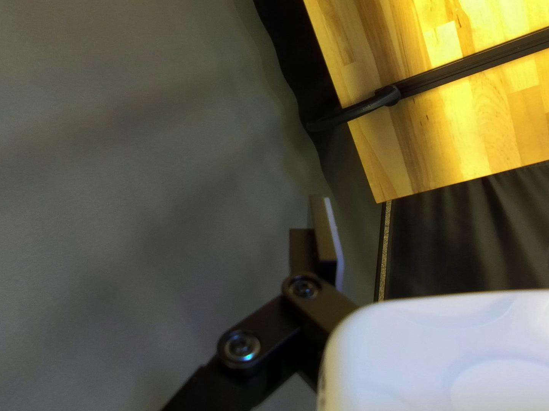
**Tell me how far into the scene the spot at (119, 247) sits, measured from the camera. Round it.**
About 12 inches.

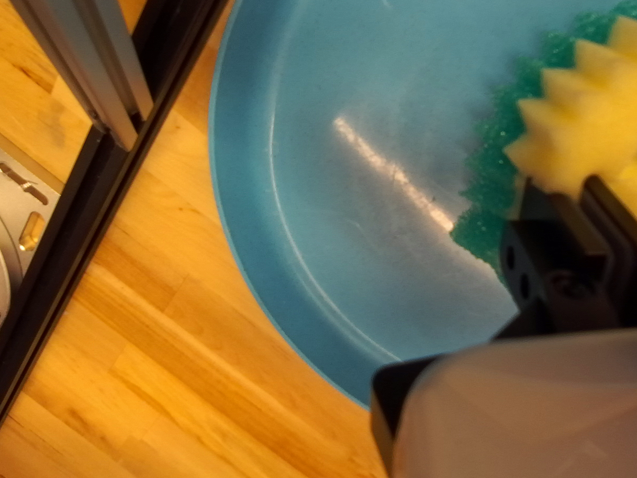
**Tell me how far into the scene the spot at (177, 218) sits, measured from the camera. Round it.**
About 11 inches.

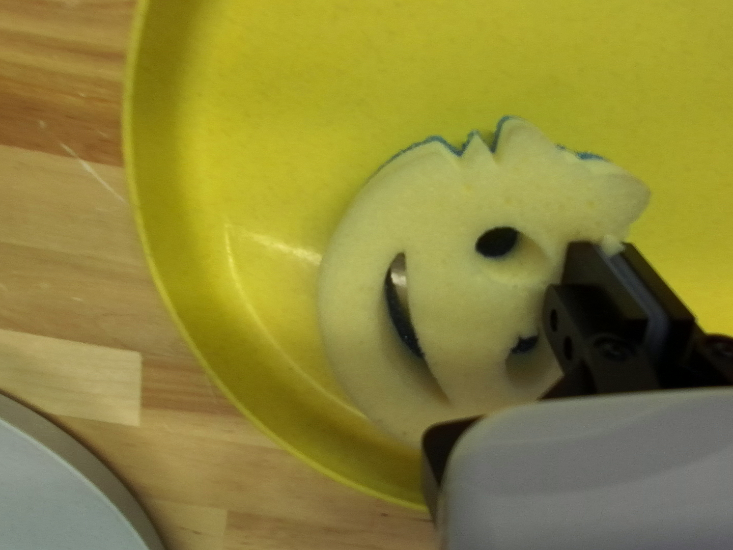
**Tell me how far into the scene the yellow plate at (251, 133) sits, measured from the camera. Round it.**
About 7 inches.

